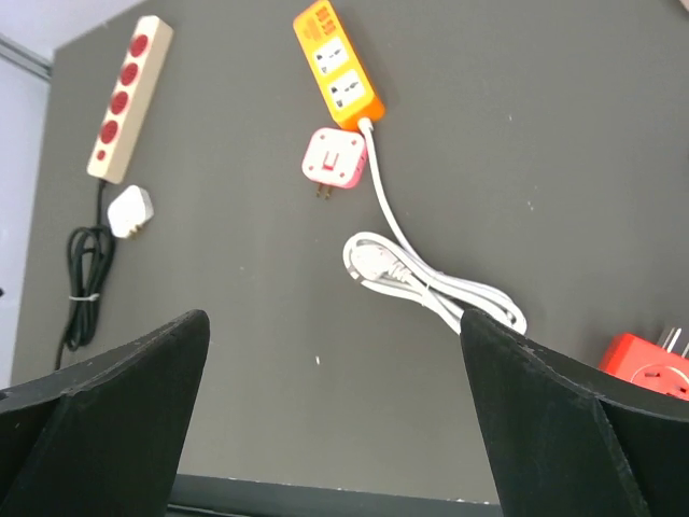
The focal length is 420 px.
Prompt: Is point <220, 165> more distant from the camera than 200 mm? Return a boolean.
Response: true

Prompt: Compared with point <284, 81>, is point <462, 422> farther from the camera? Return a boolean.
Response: false

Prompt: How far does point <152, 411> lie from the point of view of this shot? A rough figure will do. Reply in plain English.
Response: The image puts point <152, 411> at a depth of 105 mm.

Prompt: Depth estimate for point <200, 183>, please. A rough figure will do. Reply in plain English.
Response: Point <200, 183> lies at roughly 541 mm from the camera.

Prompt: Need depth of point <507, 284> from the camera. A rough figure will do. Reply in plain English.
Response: From the viewpoint of this photo, point <507, 284> is 356 mm away.

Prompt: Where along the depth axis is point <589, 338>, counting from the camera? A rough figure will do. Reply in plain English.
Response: Seen from the camera, point <589, 338> lies at a depth of 323 mm.

